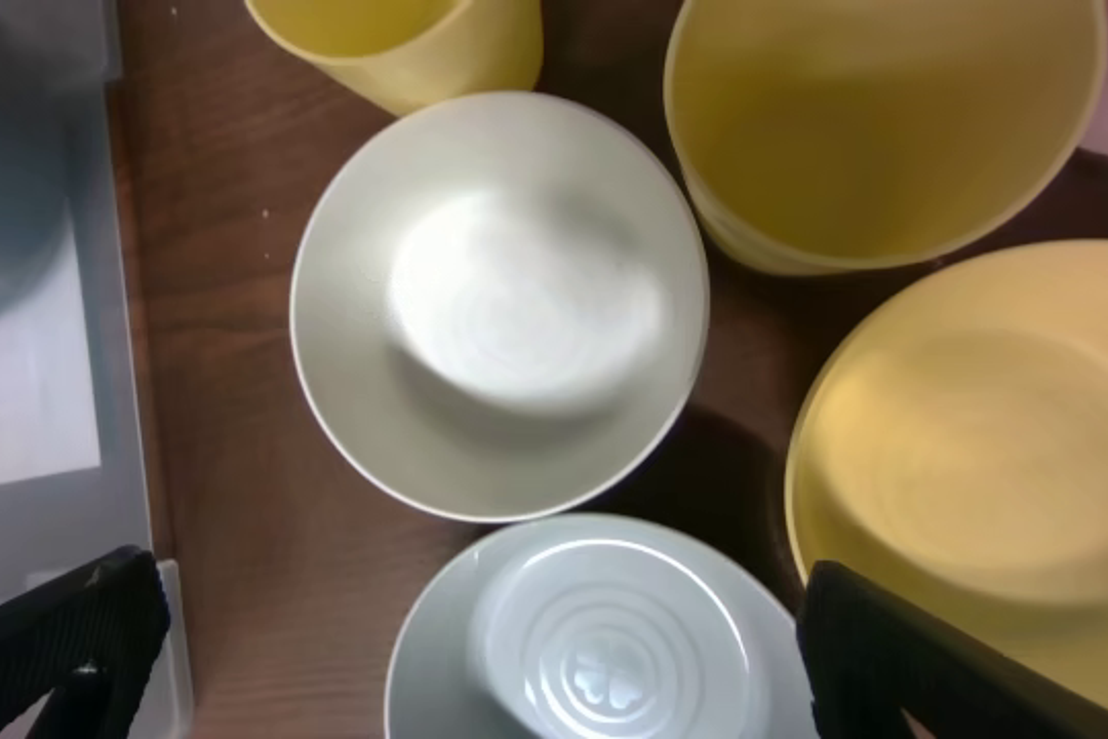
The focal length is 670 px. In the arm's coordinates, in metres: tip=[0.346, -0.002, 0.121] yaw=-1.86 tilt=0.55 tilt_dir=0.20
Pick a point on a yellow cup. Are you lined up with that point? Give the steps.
Yellow cup: at (417, 52)
Going straight down, the gripper lands at: (561, 514)
Offset right in the picture: about -0.029 m
Offset up in the picture: about 0.112 m
Picture right, in the arm's axes = (cos(yaw), sin(yaw)) = (cos(-1.86), sin(-1.86)) = (-0.285, -0.958)
Picture up, in the arm's axes = (-sin(yaw), cos(yaw)) = (0.958, -0.285)
Move = offset right * picture right + offset up * picture up = -0.029 * (-0.285, -0.958) + 0.112 * (0.958, -0.285) = (0.116, -0.004) m
New position = tip + move = (0.346, -0.002) + (0.116, -0.004) = (0.462, -0.006) m
Distance to move = sqrt(0.116^2 + (-0.004)^2) = 0.116 m
Lined up (within 0.02 m)? 0.116 >= 0.02, so no
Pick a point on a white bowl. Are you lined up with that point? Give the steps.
White bowl: at (493, 407)
Going straight down, the gripper lands at: (561, 514)
Offset right in the picture: about -0.030 m
Offset up in the picture: about 0.028 m
Picture right, in the arm's axes = (cos(yaw), sin(yaw)) = (cos(-1.86), sin(-1.86)) = (-0.285, -0.958)
Picture up, in the arm's axes = (-sin(yaw), cos(yaw)) = (0.958, -0.285)
Move = offset right * picture right + offset up * picture up = -0.030 * (-0.285, -0.958) + 0.028 * (0.958, -0.285) = (0.035, 0.021) m
New position = tip + move = (0.346, -0.002) + (0.035, 0.021) = (0.381, 0.019) m
Distance to move = sqrt(0.035^2 + 0.021^2) = 0.041 m
Lined up (within 0.02 m)? 0.041 >= 0.02, so no
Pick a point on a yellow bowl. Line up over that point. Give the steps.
Yellow bowl: at (959, 485)
Going straight down, the gripper lands at: (561, 514)
Offset right in the picture: about 0.107 m
Offset up in the picture: about 0.007 m
Picture right, in the arm's axes = (cos(yaw), sin(yaw)) = (cos(-1.86), sin(-1.86)) = (-0.285, -0.958)
Picture up, in the arm's axes = (-sin(yaw), cos(yaw)) = (0.958, -0.285)
Move = offset right * picture right + offset up * picture up = 0.107 * (-0.285, -0.958) + 0.007 * (0.958, -0.285) = (-0.024, -0.105) m
New position = tip + move = (0.346, -0.002) + (-0.024, -0.105) = (0.322, -0.107) m
Distance to move = sqrt((-0.024)^2 + (-0.105)^2) = 0.108 m
Lined up before the move (within 0.02 m)? 0.108 >= 0.02, so no
